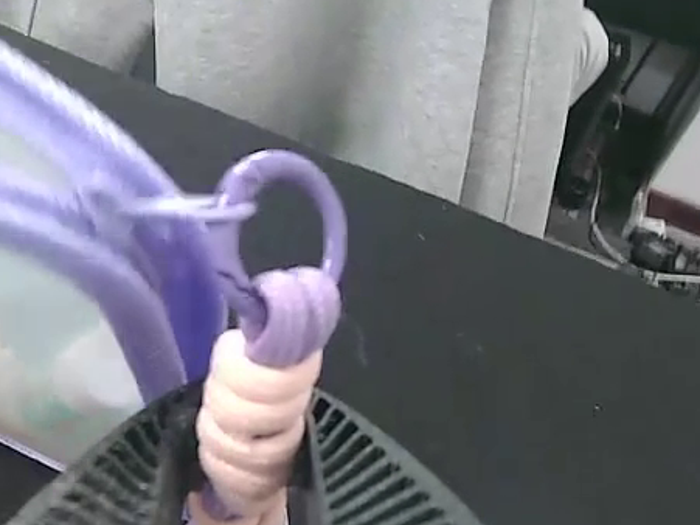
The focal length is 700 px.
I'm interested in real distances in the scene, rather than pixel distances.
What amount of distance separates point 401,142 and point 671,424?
0.282m

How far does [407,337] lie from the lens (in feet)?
1.097

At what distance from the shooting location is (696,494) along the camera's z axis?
30.7 centimetres

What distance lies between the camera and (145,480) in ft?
0.326

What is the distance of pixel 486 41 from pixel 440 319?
0.241 meters

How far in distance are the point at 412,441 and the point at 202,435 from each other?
19.7 cm

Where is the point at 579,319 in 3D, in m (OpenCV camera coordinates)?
(0.113, 0.028, 0.361)

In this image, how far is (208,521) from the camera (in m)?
0.118

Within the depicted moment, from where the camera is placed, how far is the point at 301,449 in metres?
0.116

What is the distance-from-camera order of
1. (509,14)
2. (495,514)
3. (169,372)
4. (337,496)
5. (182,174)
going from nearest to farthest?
(337,496), (169,372), (495,514), (182,174), (509,14)

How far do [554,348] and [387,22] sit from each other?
276 mm

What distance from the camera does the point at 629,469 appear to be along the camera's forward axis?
309mm

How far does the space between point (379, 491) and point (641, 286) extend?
0.323m

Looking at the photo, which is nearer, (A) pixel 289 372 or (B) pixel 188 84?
(A) pixel 289 372

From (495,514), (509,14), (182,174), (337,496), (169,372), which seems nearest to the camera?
(337,496)

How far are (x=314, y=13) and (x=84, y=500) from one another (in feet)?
1.531

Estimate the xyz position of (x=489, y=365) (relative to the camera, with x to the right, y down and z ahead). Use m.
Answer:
(0.064, 0.048, 0.332)

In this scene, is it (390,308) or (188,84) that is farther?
(188,84)

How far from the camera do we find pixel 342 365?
0.316 meters

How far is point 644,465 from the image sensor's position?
1.023 feet

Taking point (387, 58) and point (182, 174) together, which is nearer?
point (182, 174)

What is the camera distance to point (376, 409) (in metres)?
0.304

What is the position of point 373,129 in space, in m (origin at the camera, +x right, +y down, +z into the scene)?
(0.018, -0.103, 0.550)
